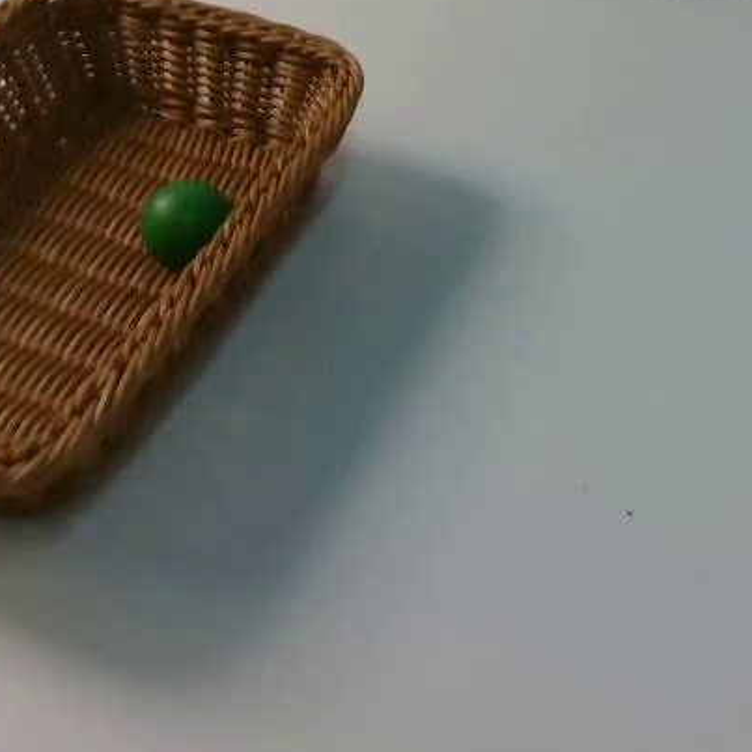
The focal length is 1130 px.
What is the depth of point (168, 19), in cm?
58.3
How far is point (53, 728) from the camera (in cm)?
39.7
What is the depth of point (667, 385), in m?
0.510
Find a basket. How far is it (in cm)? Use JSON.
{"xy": [97, 92], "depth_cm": 62.1}
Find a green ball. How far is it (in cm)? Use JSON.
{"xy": [183, 213], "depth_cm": 51.8}
